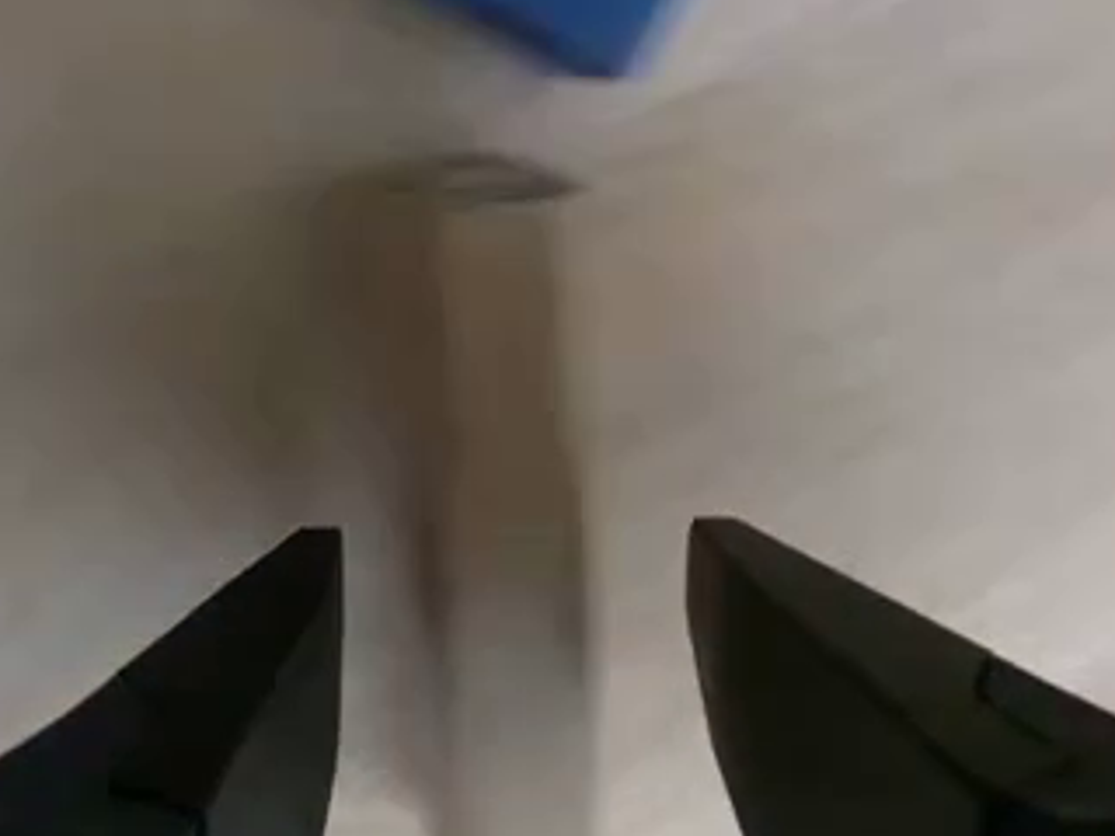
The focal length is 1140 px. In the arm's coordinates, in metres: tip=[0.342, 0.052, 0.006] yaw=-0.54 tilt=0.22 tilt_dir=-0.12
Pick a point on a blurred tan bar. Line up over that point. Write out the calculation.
Blurred tan bar: pixel (500, 510)
Where the gripper would land: (463, 514)
Error right in the picture ≈ 0.004 m
Error up in the picture ≈ 0.000 m
Picture right, in the arm's axes = (cos(yaw), sin(yaw)) = (cos(-0.54), sin(-0.54)) = (0.858, -0.514)
Picture up, in the arm's axes = (-sin(yaw), cos(yaw)) = (0.514, 0.858)
Move = error right × picture right + error up × picture up = 0.004 × (0.858, -0.514) + 0.000 × (0.514, 0.858) = (0.003, -0.002) m
Target = tip + move = (0.342, 0.052) + (0.003, -0.002) = (0.345, 0.050) m
Distance to move = √(0.003² + (-0.002)²) = 0.004 m
Lined up before moving (within 0.02 m)? 0.004 < 0.02, so yes
